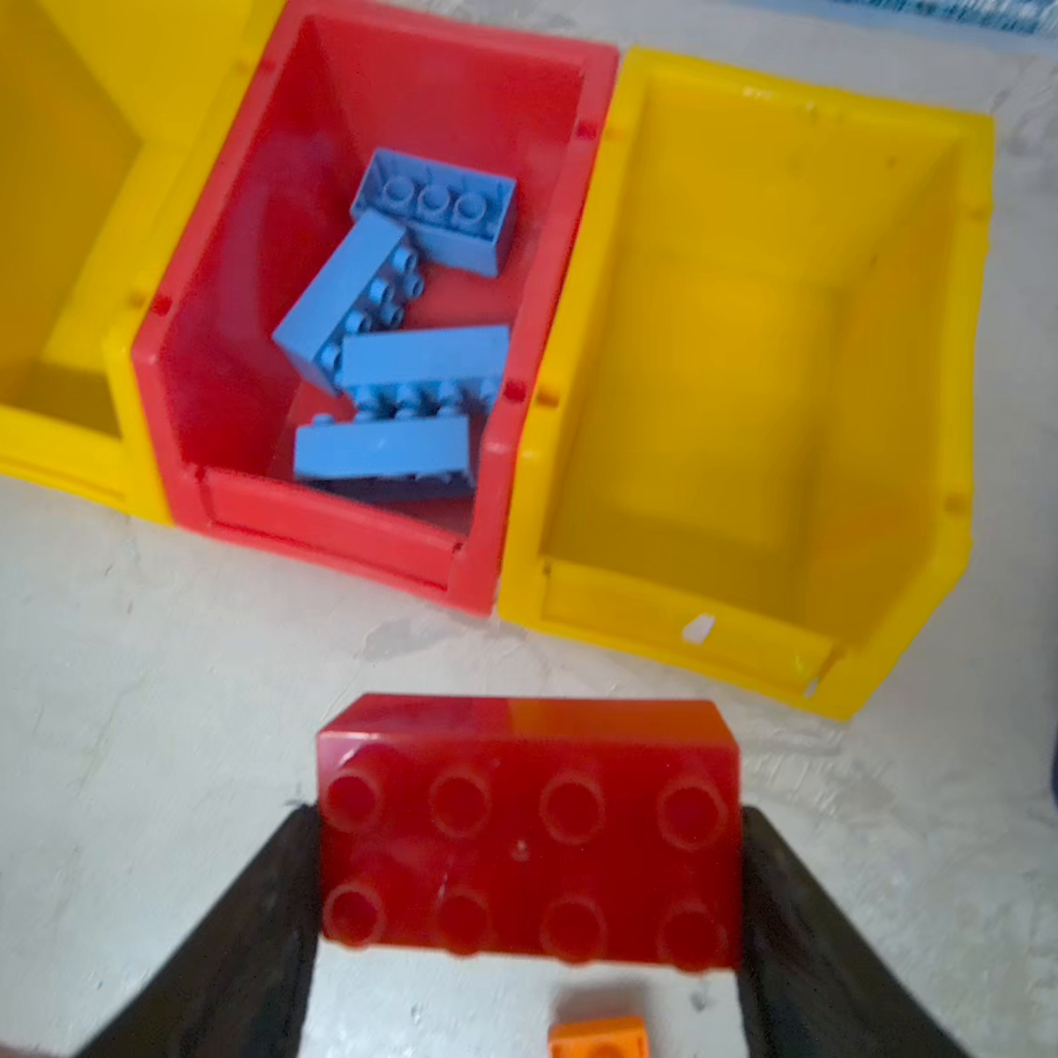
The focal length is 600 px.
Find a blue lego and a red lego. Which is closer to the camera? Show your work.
Blue lego: at (452, 204), depth ≈ 25.4 cm
Red lego: at (528, 824), depth ≈ 8.7 cm
Comparison: 8.7 < 25.4
Closer to the camera: red lego
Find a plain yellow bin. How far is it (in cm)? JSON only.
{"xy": [740, 516], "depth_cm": 23.4}
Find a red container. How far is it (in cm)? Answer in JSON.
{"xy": [369, 75], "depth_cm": 22.5}
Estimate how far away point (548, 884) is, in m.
0.087
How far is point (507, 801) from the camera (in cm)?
8.7
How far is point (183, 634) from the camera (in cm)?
23.8
